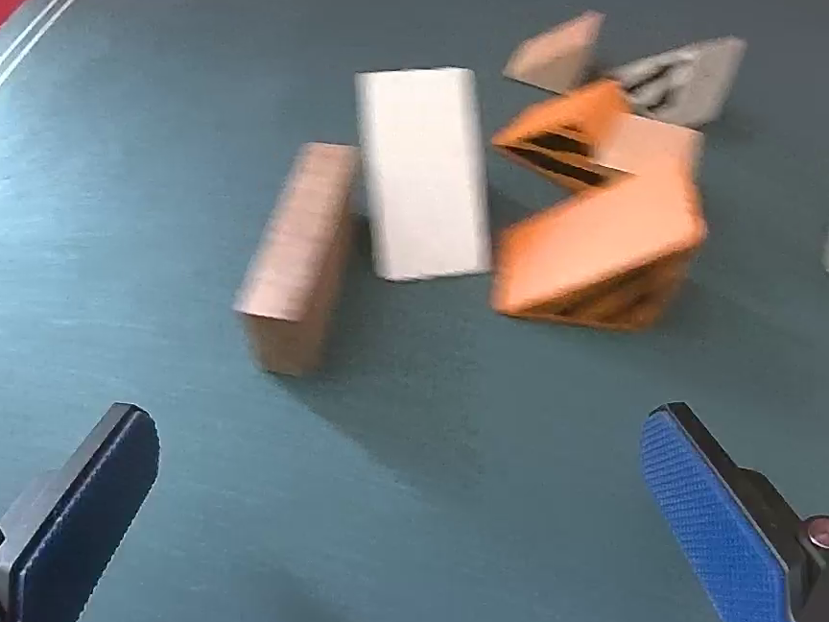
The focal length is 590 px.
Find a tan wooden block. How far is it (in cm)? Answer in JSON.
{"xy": [299, 244], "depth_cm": 14.3}
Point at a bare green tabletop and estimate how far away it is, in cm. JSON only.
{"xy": [35, 292], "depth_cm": 16.6}
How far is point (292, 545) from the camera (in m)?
0.121
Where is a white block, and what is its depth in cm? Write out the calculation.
Location: (424, 177)
Endpoints: (413, 69), (435, 277)
Apparent span = sqrt((435 - 413)^2 + (277 - 69)^2) = 209 px
Actual span ≈ 6.0 cm
Distance from the camera = focal length * actual span / apparent span = 590 * 6.0 / 209 = 16.9 cm
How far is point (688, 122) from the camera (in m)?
0.216
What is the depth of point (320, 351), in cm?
15.4
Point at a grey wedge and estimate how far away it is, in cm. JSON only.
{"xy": [683, 81], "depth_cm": 19.4}
